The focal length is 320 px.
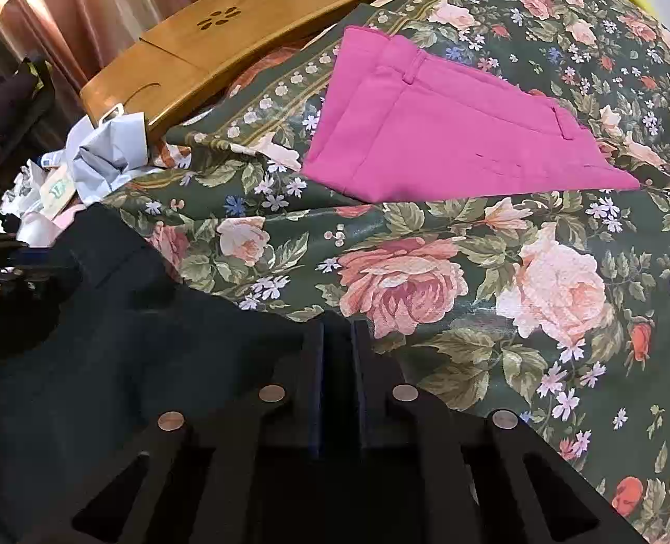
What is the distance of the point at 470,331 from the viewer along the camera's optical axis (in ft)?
0.40

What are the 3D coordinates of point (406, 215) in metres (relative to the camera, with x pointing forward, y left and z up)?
(0.184, -0.042, 0.033)

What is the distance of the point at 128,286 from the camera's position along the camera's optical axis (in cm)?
15.4

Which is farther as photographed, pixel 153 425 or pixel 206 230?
pixel 206 230

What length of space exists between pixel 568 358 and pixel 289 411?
113mm

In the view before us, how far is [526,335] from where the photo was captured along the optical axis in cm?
11.4

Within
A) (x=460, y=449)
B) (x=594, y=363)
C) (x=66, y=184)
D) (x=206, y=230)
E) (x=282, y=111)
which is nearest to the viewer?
(x=460, y=449)

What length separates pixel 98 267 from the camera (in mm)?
163

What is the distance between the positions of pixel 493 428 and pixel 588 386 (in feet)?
0.27

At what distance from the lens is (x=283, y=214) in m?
0.19

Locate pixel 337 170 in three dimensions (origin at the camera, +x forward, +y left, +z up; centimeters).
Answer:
(21.7, -0.2, 7.1)

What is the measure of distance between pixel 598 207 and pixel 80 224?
33.8cm

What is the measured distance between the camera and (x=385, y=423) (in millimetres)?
73

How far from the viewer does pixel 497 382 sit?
4.29 inches

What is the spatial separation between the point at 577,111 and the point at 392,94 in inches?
8.29

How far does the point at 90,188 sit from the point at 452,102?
0.40 meters

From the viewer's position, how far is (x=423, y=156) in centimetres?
21.1

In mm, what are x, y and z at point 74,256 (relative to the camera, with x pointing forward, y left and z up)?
(169, 179, 8)

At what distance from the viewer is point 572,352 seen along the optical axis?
106mm

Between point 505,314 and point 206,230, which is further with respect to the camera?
point 206,230

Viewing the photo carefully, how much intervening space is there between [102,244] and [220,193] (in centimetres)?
9.1

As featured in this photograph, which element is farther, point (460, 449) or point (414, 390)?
point (414, 390)

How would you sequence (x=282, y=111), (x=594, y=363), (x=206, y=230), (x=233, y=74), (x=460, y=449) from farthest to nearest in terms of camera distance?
1. (x=233, y=74)
2. (x=282, y=111)
3. (x=206, y=230)
4. (x=594, y=363)
5. (x=460, y=449)
